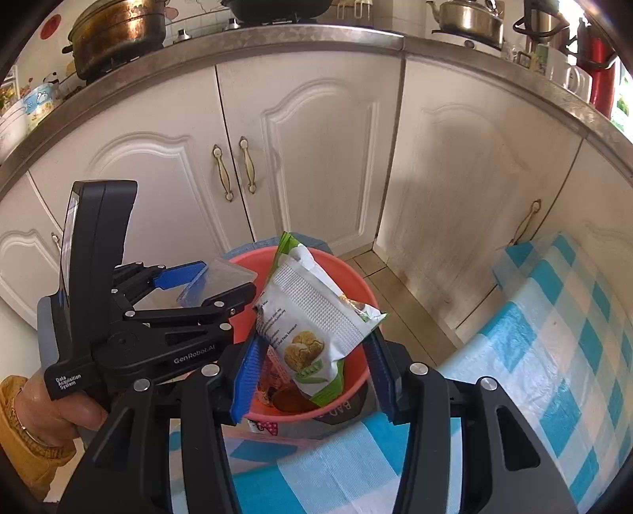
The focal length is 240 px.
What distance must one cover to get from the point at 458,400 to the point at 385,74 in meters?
0.595

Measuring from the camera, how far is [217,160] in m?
0.398

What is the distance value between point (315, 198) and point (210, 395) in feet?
1.882

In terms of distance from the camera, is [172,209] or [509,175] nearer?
[509,175]

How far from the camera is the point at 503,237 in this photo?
0.393 m

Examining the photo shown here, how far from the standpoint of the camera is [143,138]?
0.971 feet

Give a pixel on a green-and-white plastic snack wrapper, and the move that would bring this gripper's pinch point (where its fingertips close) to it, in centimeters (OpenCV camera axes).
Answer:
(317, 316), offset (-0.1, -1.5, -3.3)

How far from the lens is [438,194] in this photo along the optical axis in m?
0.521

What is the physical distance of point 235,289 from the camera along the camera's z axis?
0.178m

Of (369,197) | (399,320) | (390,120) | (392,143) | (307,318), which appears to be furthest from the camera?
(399,320)

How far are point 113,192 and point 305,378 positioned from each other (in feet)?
0.390

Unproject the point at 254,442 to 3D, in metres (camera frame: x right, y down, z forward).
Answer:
(-0.065, 0.185, 0.194)

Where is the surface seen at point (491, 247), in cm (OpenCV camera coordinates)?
(37.5, -3.2, 43.1)

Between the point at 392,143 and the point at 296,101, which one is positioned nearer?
the point at 296,101

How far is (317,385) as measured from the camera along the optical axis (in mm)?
97

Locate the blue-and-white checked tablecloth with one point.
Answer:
(553, 335)

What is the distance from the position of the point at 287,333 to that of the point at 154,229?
479mm

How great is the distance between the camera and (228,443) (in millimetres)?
179

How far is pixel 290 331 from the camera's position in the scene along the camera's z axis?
9.6 centimetres
